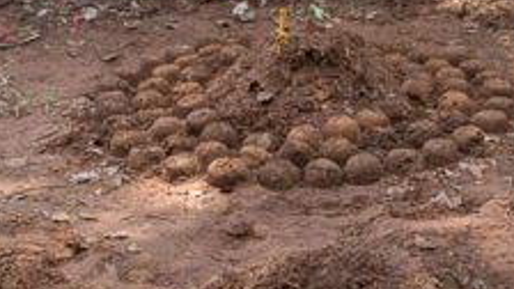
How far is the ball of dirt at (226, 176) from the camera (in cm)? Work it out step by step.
Opposite edges: (205, 173), (248, 173)
True size ≈ 13.8 cm
Size in pixels = 248 - 205 = 43 px
Focal length ≈ 1160 px
Depth = focal length · true size / size in pixels = 1160 · 13.8 / 43 = 372.3 cm
